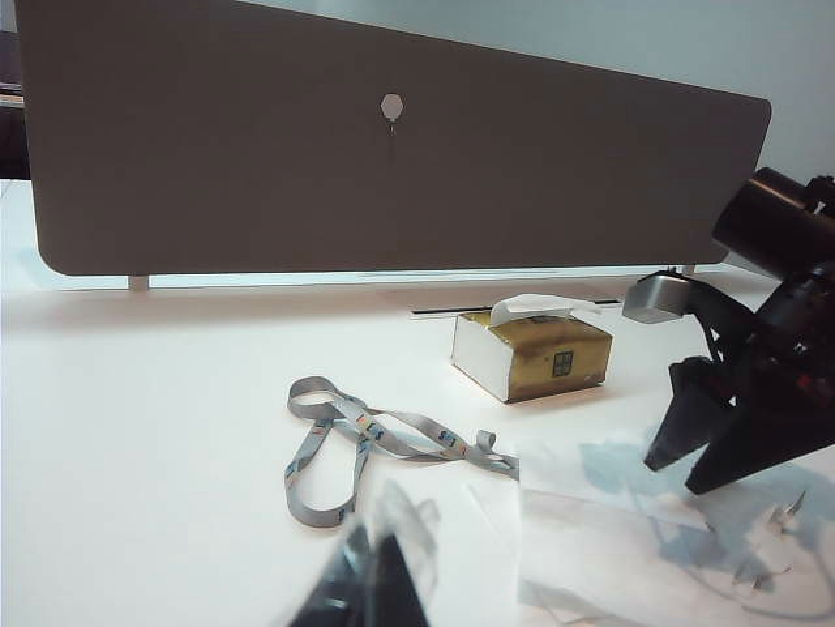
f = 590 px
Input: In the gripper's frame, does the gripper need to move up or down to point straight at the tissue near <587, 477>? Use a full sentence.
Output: In gripper coordinates, pointing straight at the tissue near <587, 477> requires the gripper to move down.
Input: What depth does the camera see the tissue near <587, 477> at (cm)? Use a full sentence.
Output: The camera sees the tissue near <587, 477> at a depth of 46.4 centimetres.
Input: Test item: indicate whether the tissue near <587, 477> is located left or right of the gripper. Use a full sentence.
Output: The tissue near <587, 477> is positioned to the gripper's right.
